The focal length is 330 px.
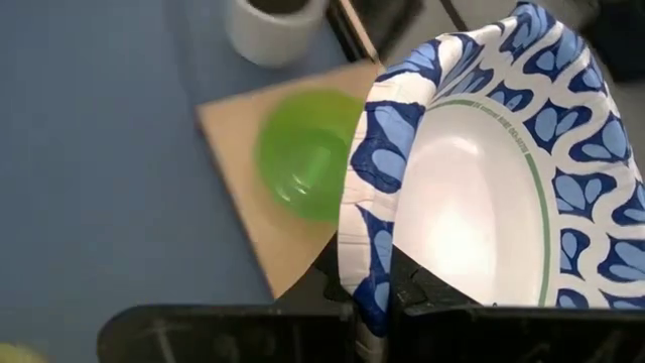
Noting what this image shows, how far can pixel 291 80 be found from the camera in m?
0.39

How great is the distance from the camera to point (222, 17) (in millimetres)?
388

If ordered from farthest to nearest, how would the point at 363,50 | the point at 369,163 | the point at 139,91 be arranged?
1. the point at 363,50
2. the point at 139,91
3. the point at 369,163

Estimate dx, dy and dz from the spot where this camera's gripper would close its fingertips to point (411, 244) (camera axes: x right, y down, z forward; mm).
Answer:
(28, 8, 33)

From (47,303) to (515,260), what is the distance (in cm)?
34.7

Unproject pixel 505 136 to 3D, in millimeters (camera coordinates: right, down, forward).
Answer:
(92, -24, 165)

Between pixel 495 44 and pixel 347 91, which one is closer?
pixel 495 44

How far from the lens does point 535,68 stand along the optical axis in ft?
0.48

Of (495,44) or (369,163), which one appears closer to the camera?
(369,163)

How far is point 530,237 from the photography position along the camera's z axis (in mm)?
167

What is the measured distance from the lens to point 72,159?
302 mm

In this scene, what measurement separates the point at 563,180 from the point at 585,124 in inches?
1.12

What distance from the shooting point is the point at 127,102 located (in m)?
0.33

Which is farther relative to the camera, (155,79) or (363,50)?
(363,50)

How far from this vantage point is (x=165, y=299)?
0.29 m

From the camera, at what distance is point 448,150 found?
158 millimetres

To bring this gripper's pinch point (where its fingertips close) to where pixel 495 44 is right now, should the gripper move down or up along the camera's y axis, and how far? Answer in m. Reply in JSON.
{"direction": "up", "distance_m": 0.072}

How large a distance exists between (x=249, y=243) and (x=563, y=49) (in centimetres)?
28.4

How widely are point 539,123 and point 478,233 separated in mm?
63

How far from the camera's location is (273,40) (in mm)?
338

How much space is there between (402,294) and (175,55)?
1.257 feet

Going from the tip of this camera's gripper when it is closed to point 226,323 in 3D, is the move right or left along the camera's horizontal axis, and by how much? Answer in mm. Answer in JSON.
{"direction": "left", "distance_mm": 21}

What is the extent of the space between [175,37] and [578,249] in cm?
40.9

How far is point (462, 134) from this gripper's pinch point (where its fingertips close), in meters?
0.09

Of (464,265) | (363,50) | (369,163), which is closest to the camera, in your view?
(369,163)

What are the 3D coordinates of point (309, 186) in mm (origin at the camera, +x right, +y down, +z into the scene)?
(-13, 3, 311)

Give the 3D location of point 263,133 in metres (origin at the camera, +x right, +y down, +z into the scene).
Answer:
(-0.054, -0.045, 0.294)
